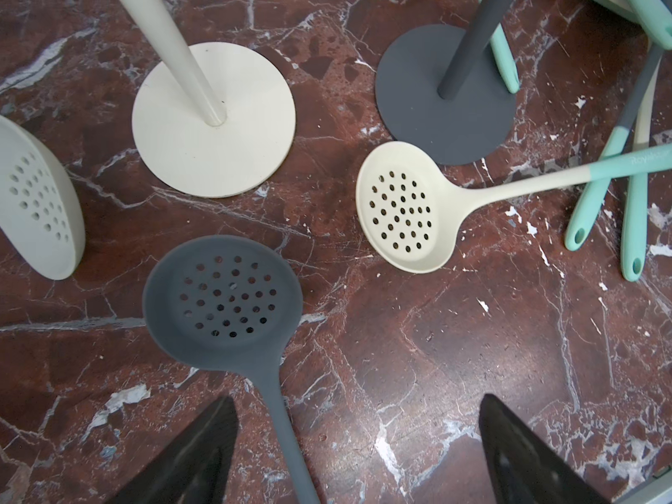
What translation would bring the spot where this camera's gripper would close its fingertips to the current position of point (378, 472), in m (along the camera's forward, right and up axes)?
(0.128, 0.026, -0.114)

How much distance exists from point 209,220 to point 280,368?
0.132 meters

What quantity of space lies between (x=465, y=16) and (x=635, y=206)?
242 millimetres

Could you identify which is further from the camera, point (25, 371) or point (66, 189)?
point (25, 371)

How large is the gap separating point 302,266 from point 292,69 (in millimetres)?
177

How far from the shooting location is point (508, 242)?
249mm

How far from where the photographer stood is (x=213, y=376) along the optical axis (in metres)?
0.236

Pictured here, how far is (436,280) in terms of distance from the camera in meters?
0.245

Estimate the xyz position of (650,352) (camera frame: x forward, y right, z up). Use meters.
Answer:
(0.233, 0.288, -0.086)

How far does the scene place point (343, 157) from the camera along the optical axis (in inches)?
10.30

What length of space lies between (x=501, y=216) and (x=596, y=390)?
164 millimetres

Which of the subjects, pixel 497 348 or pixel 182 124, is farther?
pixel 182 124

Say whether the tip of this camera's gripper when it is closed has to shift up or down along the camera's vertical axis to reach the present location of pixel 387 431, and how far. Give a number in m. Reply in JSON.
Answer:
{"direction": "down", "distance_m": 0.086}

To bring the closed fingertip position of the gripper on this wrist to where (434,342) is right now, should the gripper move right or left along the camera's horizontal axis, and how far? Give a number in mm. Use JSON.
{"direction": "right", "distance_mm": 77}

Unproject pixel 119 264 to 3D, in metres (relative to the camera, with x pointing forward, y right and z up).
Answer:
(0.249, -0.177, -0.009)

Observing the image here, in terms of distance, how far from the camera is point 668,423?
0.224 metres

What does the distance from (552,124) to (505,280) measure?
159 mm

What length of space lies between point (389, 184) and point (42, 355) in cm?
29.9

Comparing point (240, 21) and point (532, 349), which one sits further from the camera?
point (240, 21)

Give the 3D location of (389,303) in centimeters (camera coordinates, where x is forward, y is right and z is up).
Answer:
(24.3, 4.7, -4.2)

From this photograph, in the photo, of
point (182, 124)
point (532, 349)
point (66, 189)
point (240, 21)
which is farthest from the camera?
point (240, 21)

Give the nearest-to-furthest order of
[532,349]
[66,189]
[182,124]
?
1. [66,189]
2. [532,349]
3. [182,124]

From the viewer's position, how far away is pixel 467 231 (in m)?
0.251

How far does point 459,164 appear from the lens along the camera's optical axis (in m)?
0.257

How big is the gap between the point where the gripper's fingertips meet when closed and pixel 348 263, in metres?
0.158

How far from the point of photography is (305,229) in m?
0.252

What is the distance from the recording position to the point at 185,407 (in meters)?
0.233
